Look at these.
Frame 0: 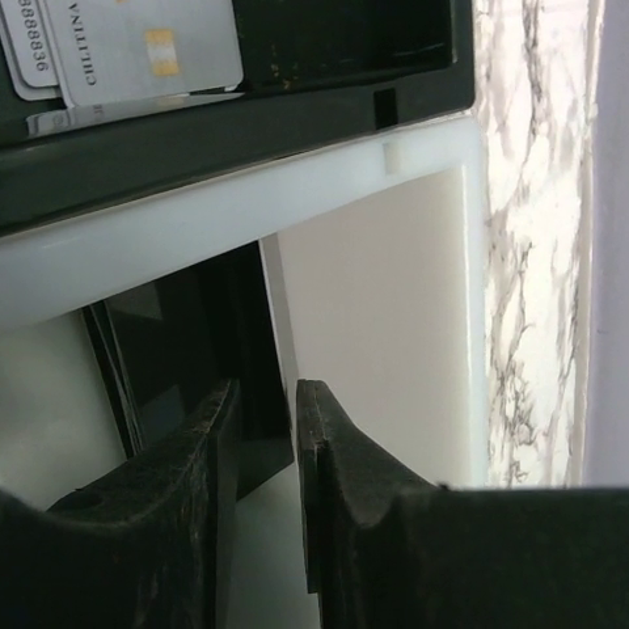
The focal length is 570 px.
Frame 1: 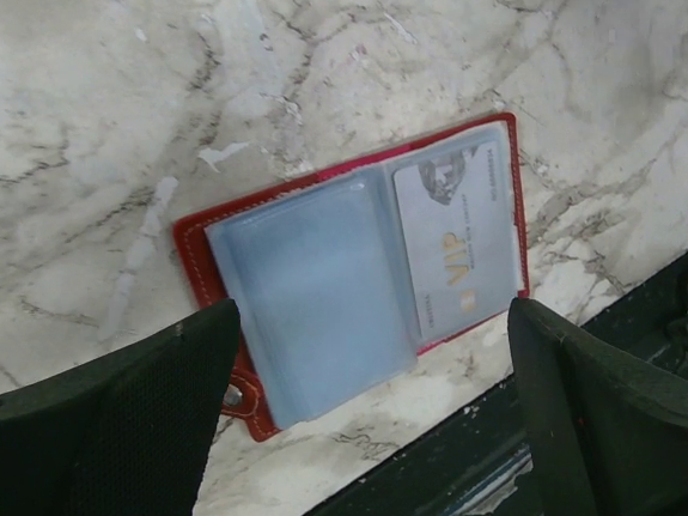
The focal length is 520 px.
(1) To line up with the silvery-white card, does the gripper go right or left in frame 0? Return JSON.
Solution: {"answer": "left"}
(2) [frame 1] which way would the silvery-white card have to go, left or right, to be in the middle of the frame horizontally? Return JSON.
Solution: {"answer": "left"}
